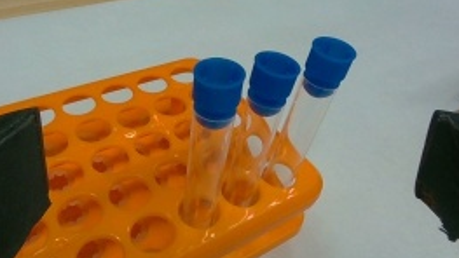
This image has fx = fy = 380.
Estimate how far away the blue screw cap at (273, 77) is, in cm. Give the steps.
Actual size ~ 2.3 cm
Edges: (263, 114), (280, 53)
Apparent size = sqrt((280 - 263)**2 + (114 - 53)**2) = 63 px
Depth = focal length * actual size / apparent size = 380 * 2.3 / 63 = 13.9 cm
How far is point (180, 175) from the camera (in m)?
0.184
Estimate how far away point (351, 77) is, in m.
0.342
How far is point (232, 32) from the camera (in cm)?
38.4
